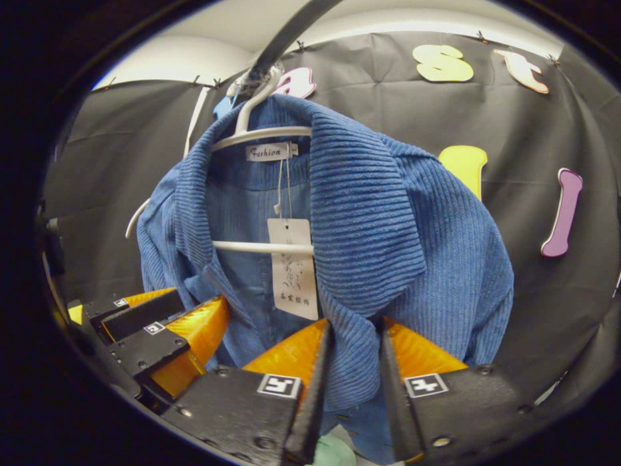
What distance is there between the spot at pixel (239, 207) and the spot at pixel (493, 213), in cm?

Roughly 54.6 centimeters in a straight line.

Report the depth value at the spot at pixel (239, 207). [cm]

Looks like 17.9 centimeters.

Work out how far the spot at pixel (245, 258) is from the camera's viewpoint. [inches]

Estimated at 7.3 inches.

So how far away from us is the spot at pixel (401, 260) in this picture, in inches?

I'd estimate 4.0 inches.

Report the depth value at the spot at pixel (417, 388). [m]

It's 0.047 meters away.

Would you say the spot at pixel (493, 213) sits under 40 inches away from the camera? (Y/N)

Y

